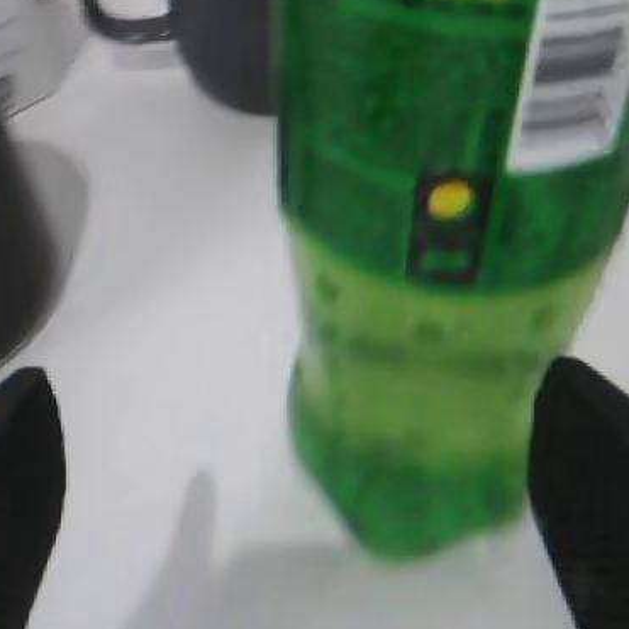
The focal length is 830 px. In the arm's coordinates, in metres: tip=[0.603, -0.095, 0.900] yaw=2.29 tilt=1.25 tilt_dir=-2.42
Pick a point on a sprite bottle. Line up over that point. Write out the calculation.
Sprite bottle: at (473, 183)
Spot straight below the gripper: (307, 628)
Offset right in the picture ≈ 0.024 m
Offset up in the picture ≈ 0.015 m
Picture right, in the arm's axes = (cos(yaw), sin(yaw)) = (cos(2.29), sin(2.29)) = (-0.659, 0.752)
Picture up, in the arm's axes = (-sin(yaw), cos(yaw)) = (-0.752, -0.659)
Move = offset right × picture right + offset up × picture up = 0.024 × (-0.659, 0.752) + 0.015 × (-0.752, -0.659) = (-0.027, 0.008) m
Target = tip + move = (0.603, -0.095) + (-0.027, 0.008) = (0.576, -0.087) m
Length of the move = √((-0.027)² + 0.008²) = 0.028 m
Lined up already (within 0.02 m)? 0.028 ≥ 0.02, so no
